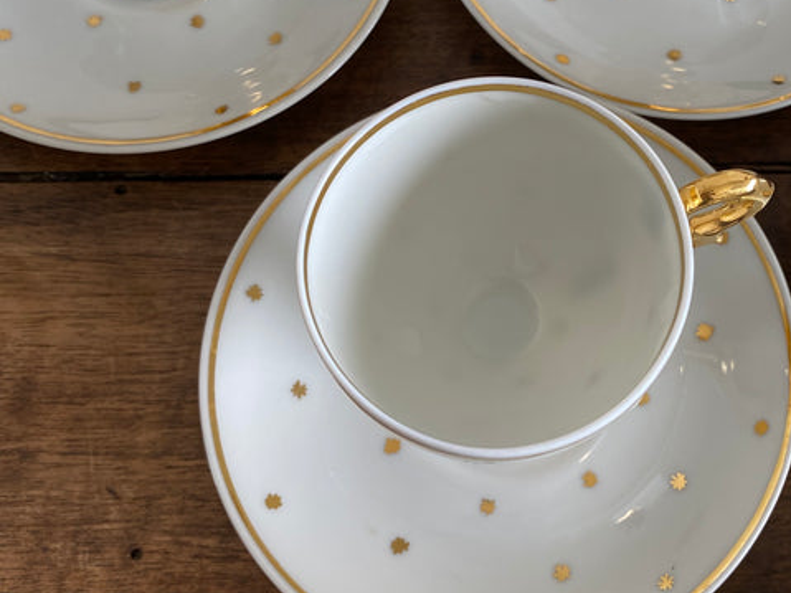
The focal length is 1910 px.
Camera-to-white saucer at (497, 519) range? A rough figure will do.
From the lens, the white saucer at (497, 519) is about 36 cm away.

Planning a pinch grasp: is the white porcelain teacup at (502, 265) narrower than the 3.1 cm finger gap?
nope

Estimate how far the white saucer at (497, 519) lies from the white porcelain teacup at (502, 265) in the physical scene. A rough figure will do.
The vector from the white porcelain teacup at (502, 265) to the white saucer at (497, 519) has a length of 5 cm.

